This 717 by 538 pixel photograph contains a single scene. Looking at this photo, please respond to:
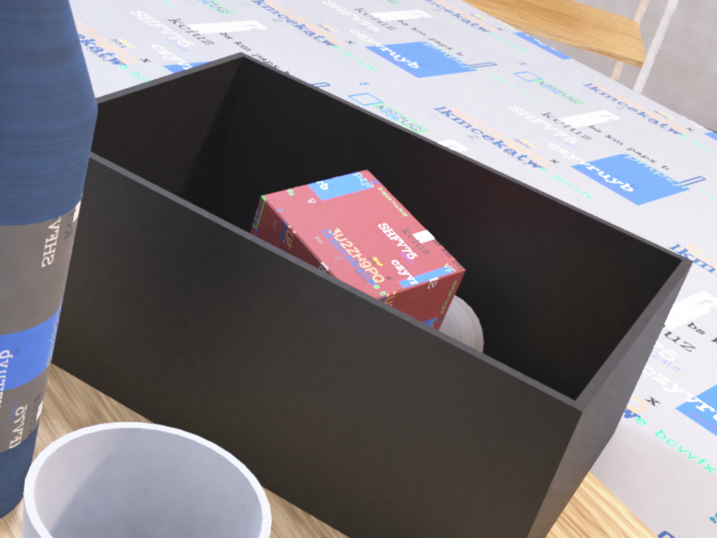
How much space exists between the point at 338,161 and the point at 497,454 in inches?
10.70

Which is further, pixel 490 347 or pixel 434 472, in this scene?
pixel 490 347

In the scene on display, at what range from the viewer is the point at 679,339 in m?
0.865

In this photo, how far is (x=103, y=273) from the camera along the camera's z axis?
60.7 centimetres

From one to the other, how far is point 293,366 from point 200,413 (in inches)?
2.55

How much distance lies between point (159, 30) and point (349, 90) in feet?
0.583

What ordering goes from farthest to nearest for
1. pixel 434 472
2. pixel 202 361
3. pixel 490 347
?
pixel 490 347, pixel 202 361, pixel 434 472

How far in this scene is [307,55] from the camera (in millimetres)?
1163

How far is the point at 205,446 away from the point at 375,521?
0.158 metres

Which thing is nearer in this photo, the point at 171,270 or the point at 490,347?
the point at 171,270

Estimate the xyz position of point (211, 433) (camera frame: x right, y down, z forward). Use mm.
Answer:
(-72, 80, 608)

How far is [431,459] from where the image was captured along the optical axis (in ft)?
1.814

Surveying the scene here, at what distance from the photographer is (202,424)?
60.9 centimetres

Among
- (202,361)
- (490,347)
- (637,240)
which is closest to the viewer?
(202,361)

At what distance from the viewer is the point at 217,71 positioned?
2.429ft

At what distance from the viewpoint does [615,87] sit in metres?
1.343

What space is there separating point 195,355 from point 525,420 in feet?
0.547

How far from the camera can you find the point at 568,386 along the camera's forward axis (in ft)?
2.398

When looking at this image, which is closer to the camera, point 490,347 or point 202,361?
point 202,361

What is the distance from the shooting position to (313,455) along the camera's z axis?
1.913ft

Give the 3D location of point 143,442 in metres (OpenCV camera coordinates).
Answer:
(-0.077, 0.062, 0.446)

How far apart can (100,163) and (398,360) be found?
0.170 metres

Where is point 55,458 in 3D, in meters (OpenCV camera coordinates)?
(-0.103, 0.064, 0.422)
